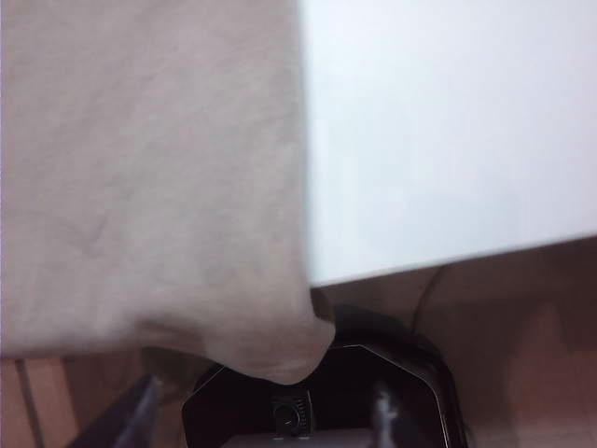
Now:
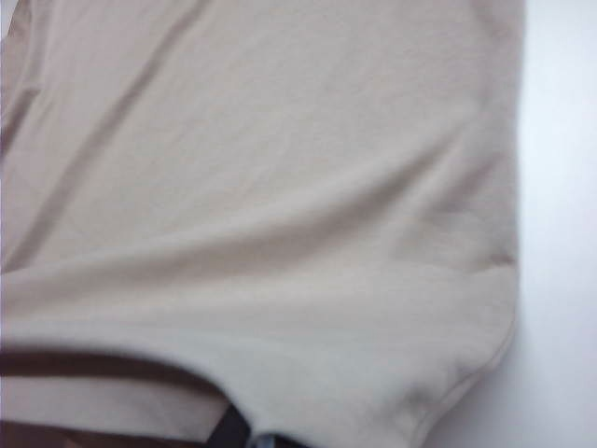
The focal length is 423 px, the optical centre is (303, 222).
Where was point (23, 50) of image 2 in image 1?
out of view
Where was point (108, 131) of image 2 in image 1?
out of view
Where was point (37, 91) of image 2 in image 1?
out of view
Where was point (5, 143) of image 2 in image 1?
out of view
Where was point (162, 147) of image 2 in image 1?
out of view
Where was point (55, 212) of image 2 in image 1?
out of view
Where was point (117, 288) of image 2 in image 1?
out of view
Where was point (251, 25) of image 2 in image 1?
out of view
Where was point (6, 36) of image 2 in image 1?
out of view
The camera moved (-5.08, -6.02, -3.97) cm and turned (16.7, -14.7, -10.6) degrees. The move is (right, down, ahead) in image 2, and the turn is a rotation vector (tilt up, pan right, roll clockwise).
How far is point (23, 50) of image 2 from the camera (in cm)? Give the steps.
Match in image 1: out of view, so can't triangulate
Depth by eye ≈ 51.2 cm
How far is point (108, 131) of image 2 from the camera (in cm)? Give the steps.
Match in image 1: out of view, so can't triangulate
Depth by eye ≈ 36.3 cm
